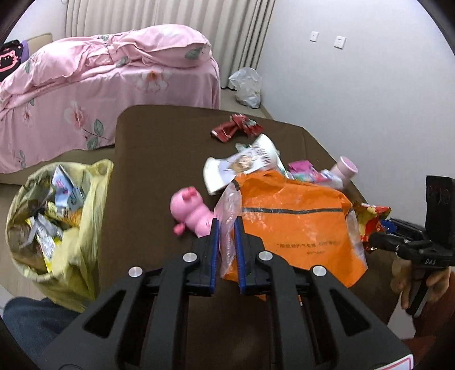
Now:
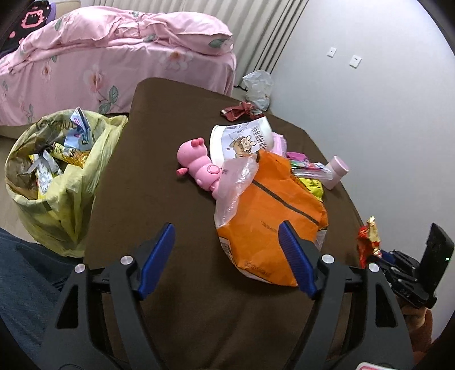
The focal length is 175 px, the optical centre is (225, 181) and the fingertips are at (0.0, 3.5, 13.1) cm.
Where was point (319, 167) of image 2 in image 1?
[327, 178]
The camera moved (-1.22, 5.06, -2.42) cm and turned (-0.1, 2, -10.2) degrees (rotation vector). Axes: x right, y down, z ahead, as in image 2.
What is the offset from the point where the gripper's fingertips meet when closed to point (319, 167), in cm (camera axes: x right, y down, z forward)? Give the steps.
Same point in image 1: (327, 178)
Lens distortion: too large to triangulate
Depth by eye: about 30.2 cm
Right of the camera: about 18.0 cm
Down from the camera: about -2.7 cm
Offset = (right, down, depth) - fingertips = (18.0, -2.7, 30.2) - (0.0, 3.5, 13.1) = (18.0, -6.2, 17.1) cm
Would closing now pinch that exact spot? no
